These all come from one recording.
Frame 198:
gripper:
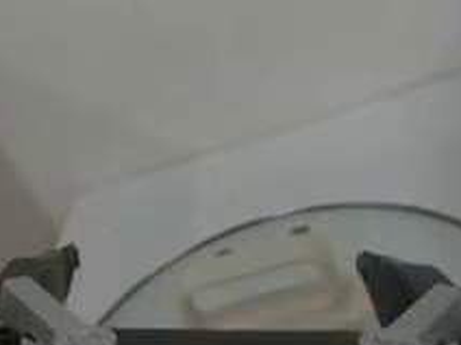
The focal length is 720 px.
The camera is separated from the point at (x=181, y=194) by 25 inches.
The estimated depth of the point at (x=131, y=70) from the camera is 26 inches.
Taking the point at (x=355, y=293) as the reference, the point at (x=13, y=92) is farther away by 11 inches.
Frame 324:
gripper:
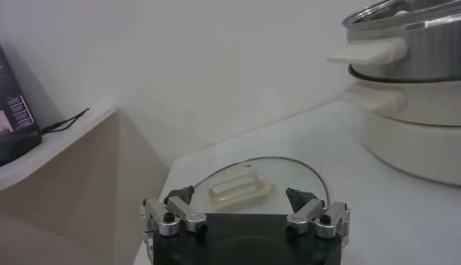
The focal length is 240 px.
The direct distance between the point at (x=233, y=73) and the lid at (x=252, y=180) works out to 13 inches.
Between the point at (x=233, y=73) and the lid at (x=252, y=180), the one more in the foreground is the lid at (x=252, y=180).
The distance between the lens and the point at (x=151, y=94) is 25 inches.
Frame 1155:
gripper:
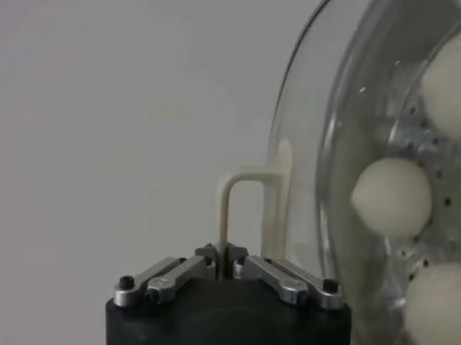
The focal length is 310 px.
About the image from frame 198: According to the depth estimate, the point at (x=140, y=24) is 25 inches from the camera.
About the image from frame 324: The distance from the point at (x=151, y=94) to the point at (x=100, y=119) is 6 inches.
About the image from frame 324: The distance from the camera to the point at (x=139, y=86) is 24 inches.
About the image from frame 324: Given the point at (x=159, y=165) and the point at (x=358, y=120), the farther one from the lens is the point at (x=159, y=165).
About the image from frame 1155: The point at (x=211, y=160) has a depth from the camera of 19 inches.
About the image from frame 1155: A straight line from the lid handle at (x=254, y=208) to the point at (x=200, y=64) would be 9 inches long.
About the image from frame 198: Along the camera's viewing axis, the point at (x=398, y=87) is 26 inches out.
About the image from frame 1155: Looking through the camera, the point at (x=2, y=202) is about 17 inches away.
